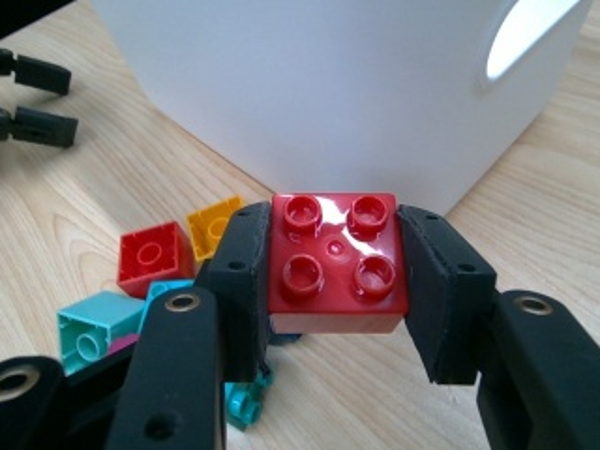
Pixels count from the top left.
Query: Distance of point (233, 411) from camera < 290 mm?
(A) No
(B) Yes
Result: (B) Yes
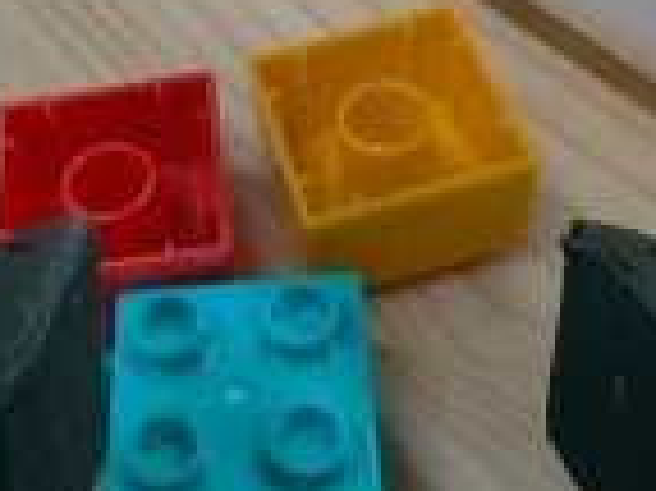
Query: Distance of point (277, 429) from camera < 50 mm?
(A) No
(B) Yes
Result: (A) No
